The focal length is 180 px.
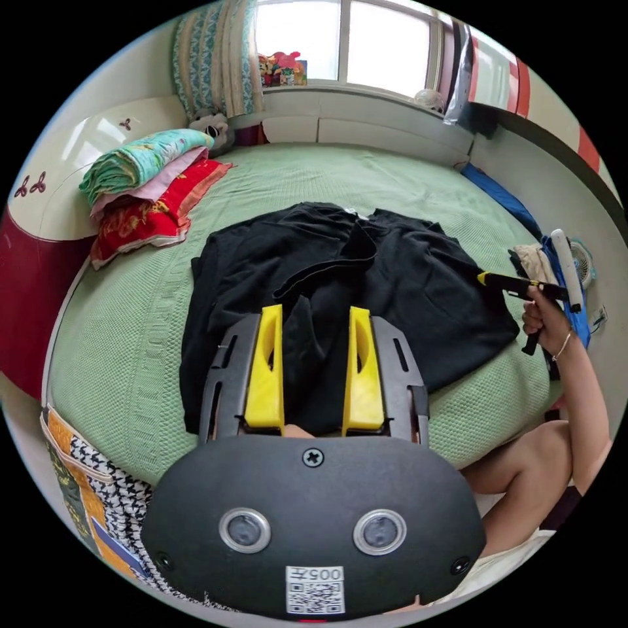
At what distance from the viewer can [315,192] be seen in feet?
1.613

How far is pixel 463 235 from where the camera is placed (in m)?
0.422

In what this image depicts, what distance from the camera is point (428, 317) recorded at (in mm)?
269

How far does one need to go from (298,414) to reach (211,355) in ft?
0.418

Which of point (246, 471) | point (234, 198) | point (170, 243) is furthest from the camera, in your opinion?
point (234, 198)

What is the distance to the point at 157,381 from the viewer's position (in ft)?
0.714

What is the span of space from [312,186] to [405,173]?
0.600 m

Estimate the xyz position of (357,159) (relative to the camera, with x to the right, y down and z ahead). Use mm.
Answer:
(223, -872, 768)

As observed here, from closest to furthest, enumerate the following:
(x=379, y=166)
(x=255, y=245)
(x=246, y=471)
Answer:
(x=246, y=471), (x=255, y=245), (x=379, y=166)

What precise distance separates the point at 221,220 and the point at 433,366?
1.912 feet

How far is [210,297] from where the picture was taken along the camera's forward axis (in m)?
0.228

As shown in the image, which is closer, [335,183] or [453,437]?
[453,437]

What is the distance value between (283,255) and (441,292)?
282 mm

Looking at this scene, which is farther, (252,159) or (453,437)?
(252,159)

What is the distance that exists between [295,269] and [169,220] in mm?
468

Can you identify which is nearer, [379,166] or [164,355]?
[164,355]

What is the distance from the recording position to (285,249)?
283 mm

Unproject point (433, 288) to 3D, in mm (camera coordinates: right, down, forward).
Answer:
(209, -55, 288)

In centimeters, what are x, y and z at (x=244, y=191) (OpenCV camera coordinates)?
(-24.7, -44.0, 51.4)

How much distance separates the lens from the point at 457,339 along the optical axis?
25.7 centimetres

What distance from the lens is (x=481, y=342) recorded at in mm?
257

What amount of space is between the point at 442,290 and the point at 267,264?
305 millimetres

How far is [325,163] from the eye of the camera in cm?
67.9
